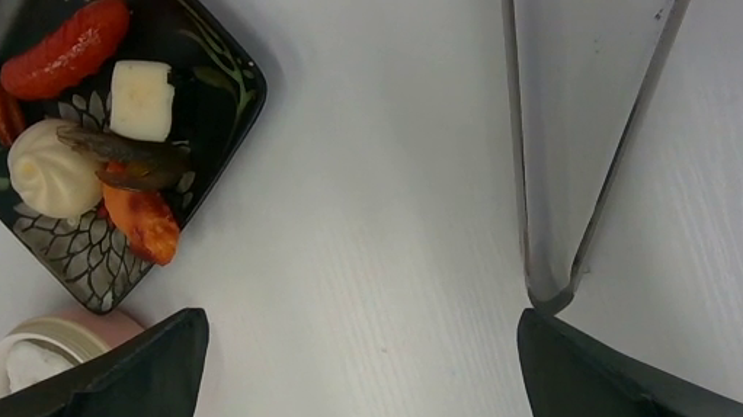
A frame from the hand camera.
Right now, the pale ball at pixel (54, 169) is 25.4 centimeters from the gripper tips.
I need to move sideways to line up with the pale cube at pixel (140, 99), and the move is 12.0 centimeters to the left.
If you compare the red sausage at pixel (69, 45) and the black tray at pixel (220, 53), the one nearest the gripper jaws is the black tray.
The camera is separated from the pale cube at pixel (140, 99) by 30.5 centimeters.
